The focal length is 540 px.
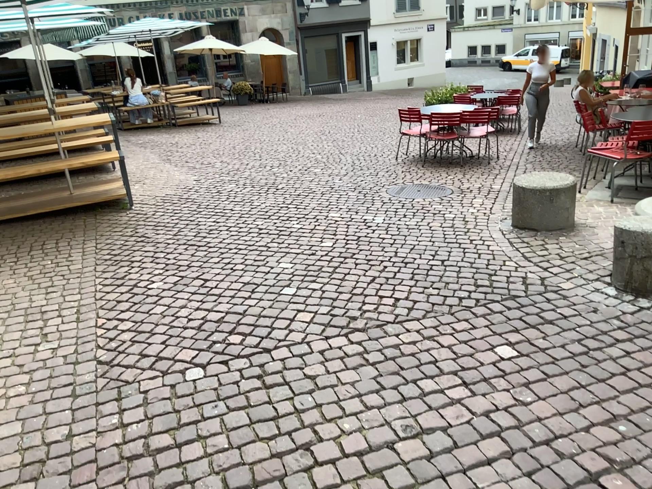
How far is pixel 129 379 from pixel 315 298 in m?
1.23

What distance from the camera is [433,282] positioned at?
3.57 m

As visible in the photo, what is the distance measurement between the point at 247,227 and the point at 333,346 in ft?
7.78

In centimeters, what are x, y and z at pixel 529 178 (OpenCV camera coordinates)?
(177, -56, 457)

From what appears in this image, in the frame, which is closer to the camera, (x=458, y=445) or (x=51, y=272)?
(x=458, y=445)

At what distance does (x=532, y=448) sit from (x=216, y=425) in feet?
4.10

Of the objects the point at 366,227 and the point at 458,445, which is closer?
the point at 458,445

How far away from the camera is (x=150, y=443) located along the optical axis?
2.18m

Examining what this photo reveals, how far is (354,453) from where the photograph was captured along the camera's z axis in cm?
205

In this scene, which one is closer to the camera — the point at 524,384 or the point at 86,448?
the point at 86,448

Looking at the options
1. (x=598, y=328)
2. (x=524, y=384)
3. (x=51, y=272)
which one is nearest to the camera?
(x=524, y=384)

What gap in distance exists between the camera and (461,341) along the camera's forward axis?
2.81 meters

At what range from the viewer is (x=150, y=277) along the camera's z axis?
12.7 ft

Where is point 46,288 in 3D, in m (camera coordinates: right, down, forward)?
(-1.94, 0.30, 3.82)

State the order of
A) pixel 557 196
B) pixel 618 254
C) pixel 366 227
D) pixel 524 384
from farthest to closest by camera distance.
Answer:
pixel 366 227 > pixel 557 196 > pixel 618 254 > pixel 524 384

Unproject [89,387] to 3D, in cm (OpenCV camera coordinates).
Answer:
(-111, 68, 259)

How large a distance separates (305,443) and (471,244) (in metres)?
2.61

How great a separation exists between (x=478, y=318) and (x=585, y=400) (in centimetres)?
83

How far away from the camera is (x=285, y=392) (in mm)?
2457

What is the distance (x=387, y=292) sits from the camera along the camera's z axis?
3.44m

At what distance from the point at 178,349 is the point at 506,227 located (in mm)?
3064

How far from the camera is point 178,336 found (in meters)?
3.02

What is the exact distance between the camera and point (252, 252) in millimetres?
4289
